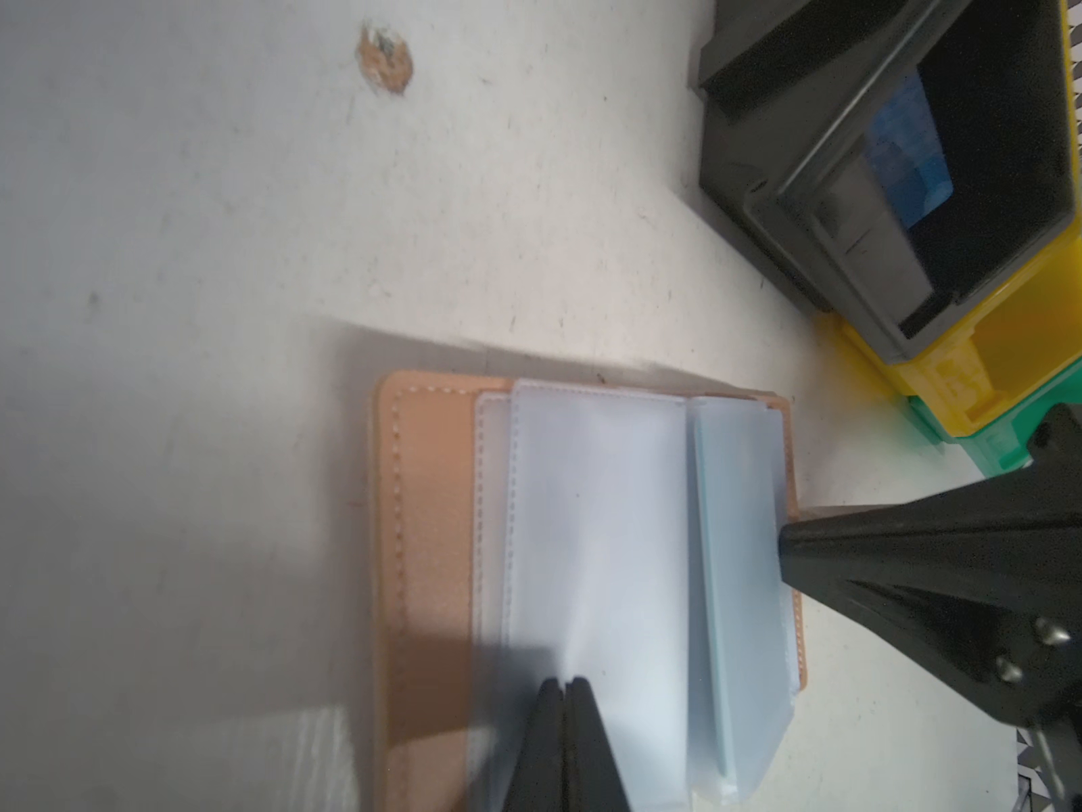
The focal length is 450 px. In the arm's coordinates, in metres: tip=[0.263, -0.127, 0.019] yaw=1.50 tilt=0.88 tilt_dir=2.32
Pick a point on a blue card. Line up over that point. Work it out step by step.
Blue card: at (907, 163)
Spot straight below the gripper: (526, 684)
Gap right in the picture ~ 0.115 m
Gap up in the picture ~ 0.140 m
Picture right, in the arm's axes = (cos(yaw), sin(yaw)) = (cos(1.50), sin(1.50)) = (0.071, 0.997)
Picture up, in the arm's axes = (-sin(yaw), cos(yaw)) = (-0.997, 0.071)
Move = gap right * picture right + gap up * picture up = 0.115 * (0.071, 0.997) + 0.140 * (-0.997, 0.071) = (-0.131, 0.125) m
Goal = tip + move = (0.263, -0.127) + (-0.131, 0.125) = (0.132, -0.002) m
Length of the move = sqrt((-0.131)**2 + 0.125**2) = 0.181 m
Lined up before moving (within 0.02 m)? 0.181 >= 0.02, so no
